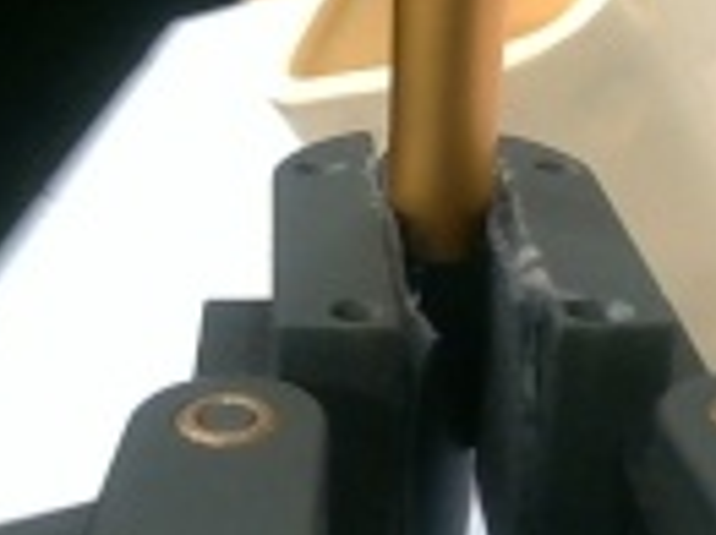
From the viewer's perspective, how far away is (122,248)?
481 mm

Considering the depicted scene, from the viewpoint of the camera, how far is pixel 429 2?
3.81 inches

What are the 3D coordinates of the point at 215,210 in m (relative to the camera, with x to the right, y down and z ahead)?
(-0.055, -0.022, 0.459)

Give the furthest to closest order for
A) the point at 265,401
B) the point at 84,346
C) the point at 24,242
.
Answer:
the point at 24,242 → the point at 84,346 → the point at 265,401

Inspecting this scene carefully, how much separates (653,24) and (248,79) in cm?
33.4

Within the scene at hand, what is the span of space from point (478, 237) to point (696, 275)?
14.0 centimetres

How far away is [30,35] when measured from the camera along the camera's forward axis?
1102 millimetres

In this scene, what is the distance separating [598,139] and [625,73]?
12 millimetres

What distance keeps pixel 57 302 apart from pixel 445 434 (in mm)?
398

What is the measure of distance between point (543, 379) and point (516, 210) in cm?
2.1

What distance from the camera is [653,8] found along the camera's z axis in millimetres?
209

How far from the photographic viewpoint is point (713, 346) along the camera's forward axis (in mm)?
246

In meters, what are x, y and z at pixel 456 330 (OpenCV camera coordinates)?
(0.009, 0.006, 0.105)

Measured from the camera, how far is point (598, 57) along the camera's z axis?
203 millimetres

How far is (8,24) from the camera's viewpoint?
1.08 meters

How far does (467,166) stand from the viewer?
4.04 inches

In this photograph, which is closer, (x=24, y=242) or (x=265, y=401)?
(x=265, y=401)

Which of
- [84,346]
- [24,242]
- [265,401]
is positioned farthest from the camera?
[24,242]

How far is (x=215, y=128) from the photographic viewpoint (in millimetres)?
508

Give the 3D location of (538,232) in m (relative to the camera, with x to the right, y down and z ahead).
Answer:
(0.014, -0.003, 0.095)

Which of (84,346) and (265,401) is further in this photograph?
(84,346)
